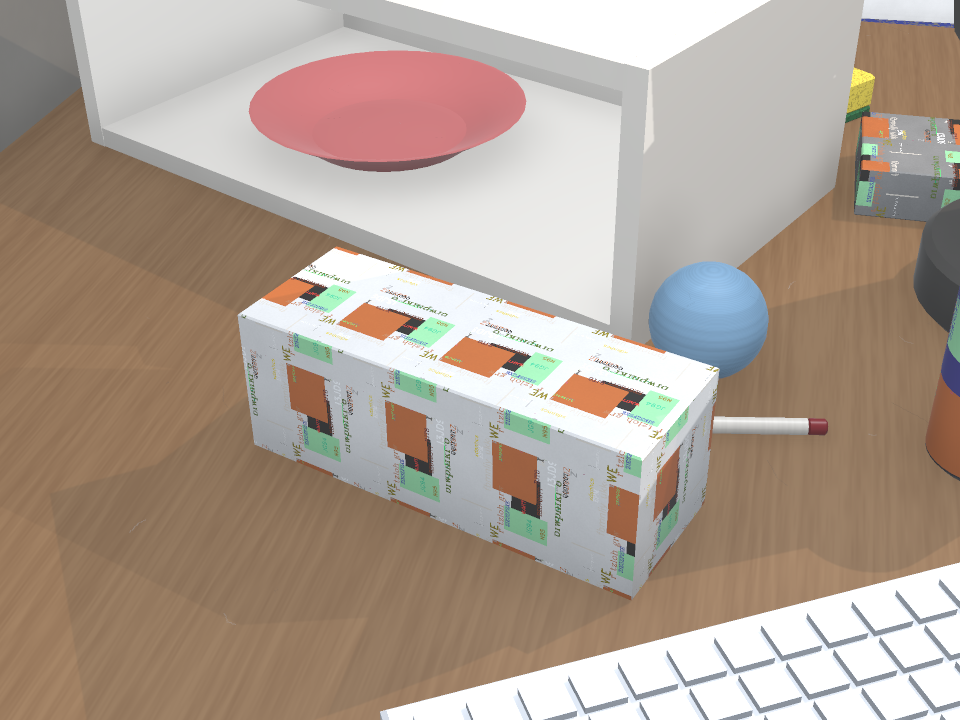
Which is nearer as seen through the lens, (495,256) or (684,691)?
(684,691)

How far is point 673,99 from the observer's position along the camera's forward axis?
0.61 meters

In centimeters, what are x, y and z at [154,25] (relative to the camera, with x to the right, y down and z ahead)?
(-21.3, -21.9, 87.4)

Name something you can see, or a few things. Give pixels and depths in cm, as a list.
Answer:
- box (483, 414): 51.7 cm
- plate (387, 108): 88.1 cm

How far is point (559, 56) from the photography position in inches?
24.02

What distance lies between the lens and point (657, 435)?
1.626 feet

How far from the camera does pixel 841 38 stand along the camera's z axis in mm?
745

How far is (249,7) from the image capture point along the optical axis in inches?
36.82

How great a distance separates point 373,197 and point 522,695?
392 mm

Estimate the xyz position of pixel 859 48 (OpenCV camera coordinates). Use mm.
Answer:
(287, -236, 1008)

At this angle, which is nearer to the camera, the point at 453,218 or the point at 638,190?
the point at 638,190

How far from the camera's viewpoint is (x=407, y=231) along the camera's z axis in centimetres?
74.9

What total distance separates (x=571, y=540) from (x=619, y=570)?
2.2 centimetres

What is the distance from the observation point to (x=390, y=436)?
21.80 inches

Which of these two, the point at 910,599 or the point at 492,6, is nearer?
the point at 910,599

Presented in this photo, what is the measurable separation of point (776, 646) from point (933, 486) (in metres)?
0.14

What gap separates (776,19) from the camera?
0.67 metres

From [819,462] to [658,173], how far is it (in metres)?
0.15
